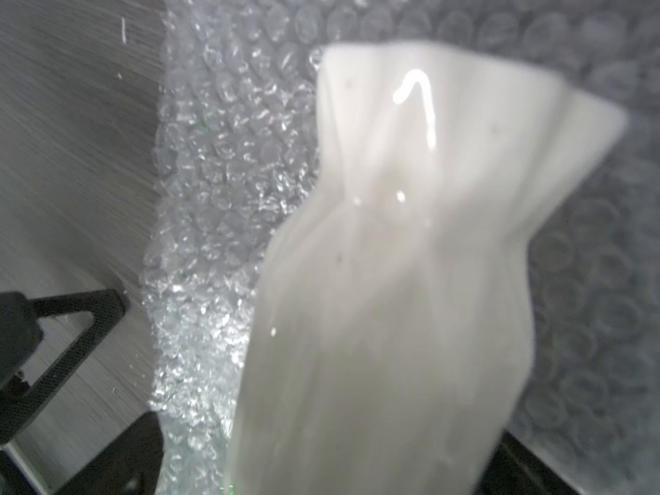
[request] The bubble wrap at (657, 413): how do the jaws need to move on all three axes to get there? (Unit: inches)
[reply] Estimate: 3.3 inches to the right, 0.6 inches up and 0.3 inches back.
